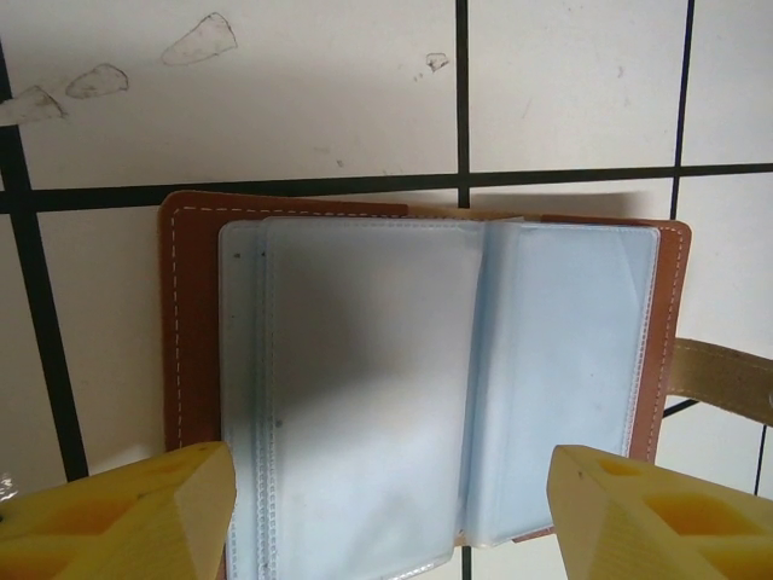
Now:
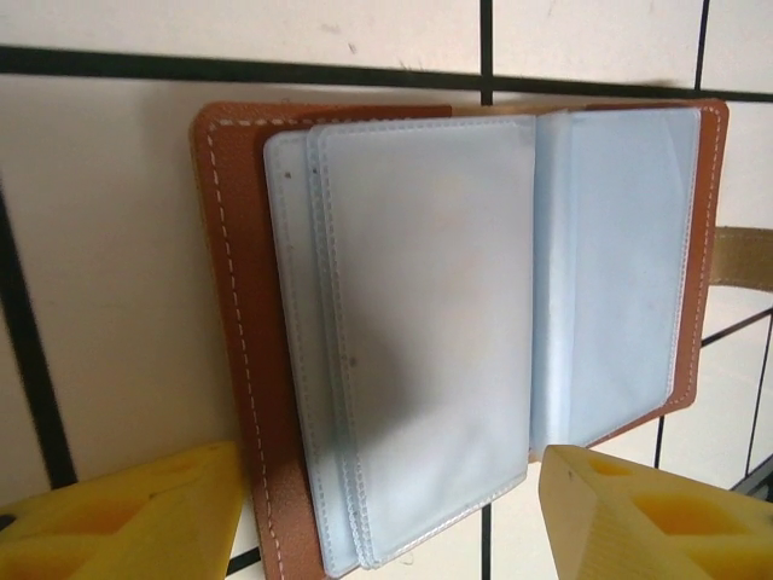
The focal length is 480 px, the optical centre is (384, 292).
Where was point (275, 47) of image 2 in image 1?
[272, 168]
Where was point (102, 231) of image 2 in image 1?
[123, 324]
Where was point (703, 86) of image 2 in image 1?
[684, 164]
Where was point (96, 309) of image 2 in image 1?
[116, 387]
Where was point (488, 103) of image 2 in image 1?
[463, 199]
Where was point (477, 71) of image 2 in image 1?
[454, 171]
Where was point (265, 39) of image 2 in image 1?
[263, 162]
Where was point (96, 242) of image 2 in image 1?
[118, 333]
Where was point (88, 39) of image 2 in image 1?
[120, 176]
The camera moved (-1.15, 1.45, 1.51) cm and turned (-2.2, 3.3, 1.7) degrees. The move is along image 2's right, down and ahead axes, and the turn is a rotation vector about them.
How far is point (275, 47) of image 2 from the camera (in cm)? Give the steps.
Same point in image 1: (272, 168)
Lens distortion: small
With the camera's turn undone = (272, 168) rotated by (2.2, -3.3, -1.7) degrees = (237, 150)
Disparity in y = 150 - 47 = 103 px
Pixels from centre = 150 - 292 = -142 px
Depth = (focal length · move down - pixels from centre · move ahead) / disparity = (480 · 1.45 - (-142) · 1.51) / 103 = (696 - (-214.42)) / 103 = 910.42 / 103 = 8.8 cm
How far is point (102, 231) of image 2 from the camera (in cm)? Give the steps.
Same point in image 1: (123, 324)
Lens distortion: small
With the camera's turn undone = (123, 324) rotated by (2.2, -3.3, -1.7) degrees = (87, 315)
Disparity in y = 315 - 231 = 84 px
Pixels from centre = 315 - 292 = 23 px
Depth = (focal length · move down - pixels from centre · move ahead) / disparity = (480 · 1.45 - 23 · 1.51) / 84 = (696 - 34.73) / 84 = 661.27 / 84 = 7.9 cm
